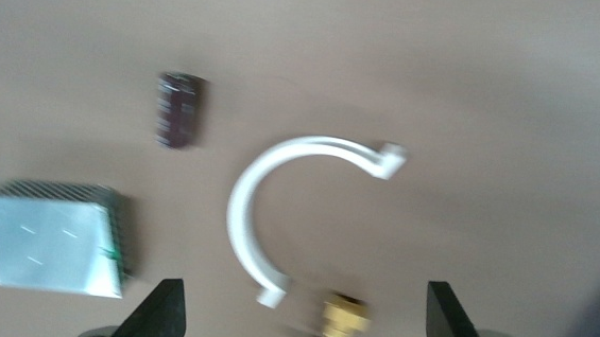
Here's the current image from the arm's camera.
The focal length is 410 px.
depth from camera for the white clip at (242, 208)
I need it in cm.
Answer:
Around 37.4 cm
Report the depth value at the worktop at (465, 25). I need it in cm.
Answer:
Around 32.4 cm
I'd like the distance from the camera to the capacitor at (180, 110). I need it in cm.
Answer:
Around 34.7 cm
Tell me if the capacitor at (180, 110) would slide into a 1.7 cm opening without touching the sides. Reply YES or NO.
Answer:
NO
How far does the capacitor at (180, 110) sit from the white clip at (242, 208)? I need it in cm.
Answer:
Around 10.2 cm
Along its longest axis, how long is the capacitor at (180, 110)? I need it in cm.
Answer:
Around 6.5 cm
